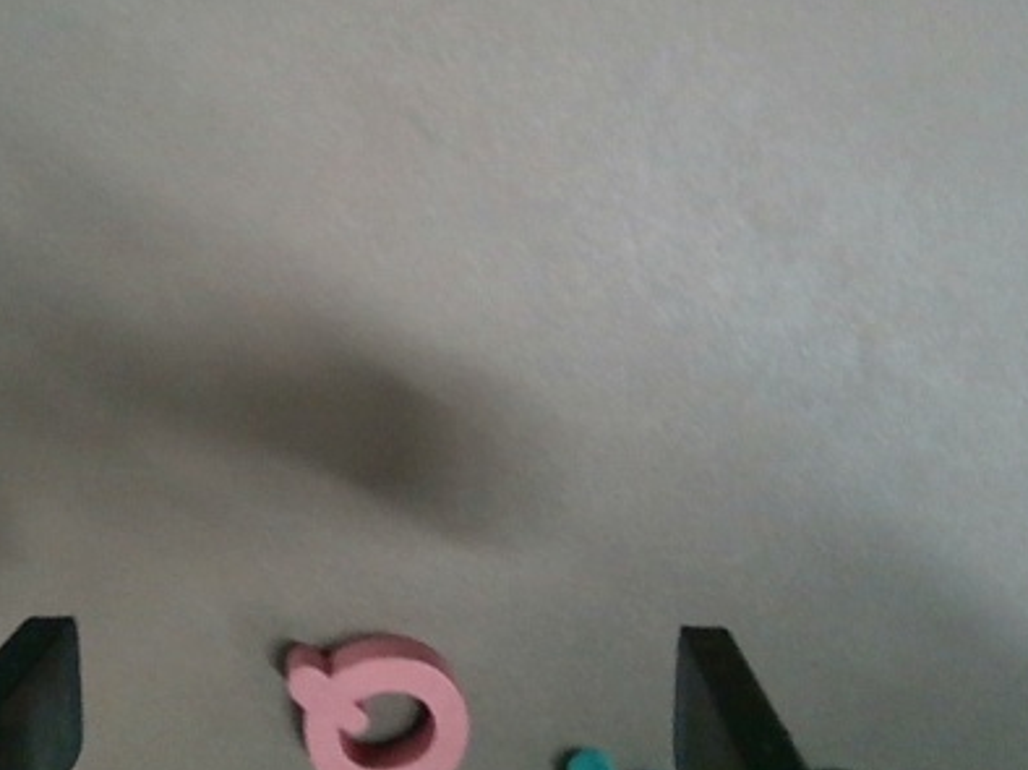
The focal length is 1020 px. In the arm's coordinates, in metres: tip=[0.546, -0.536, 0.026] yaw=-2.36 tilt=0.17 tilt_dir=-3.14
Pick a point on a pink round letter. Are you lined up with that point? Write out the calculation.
Pink round letter: pixel (327, 685)
Going straight down, the gripper lands at: (370, 579)
Gap right in the image ≈ -0.009 m
Gap up in the image ≈ -0.018 m
Image right, in the arm's axes = (cos(yaw), sin(yaw)) = (cos(-2.36), sin(-2.36)) = (-0.710, -0.704)
Image up, in the arm's axes = (-sin(yaw), cos(yaw)) = (0.704, -0.710)
Move = gap right × image right + gap up × image up = -0.009 × (-0.710, -0.704) + (-0.018) × (0.704, -0.710) = (-0.006, 0.019) m
Goal = tip + move = (0.546, -0.536) + (-0.006, 0.019) = (0.540, -0.517) m
Length of the move = √((-0.006)² + 0.019²) = 0.01992 m
Lined up (within 0.02 m)? 0.01992 < 0.02, so yes
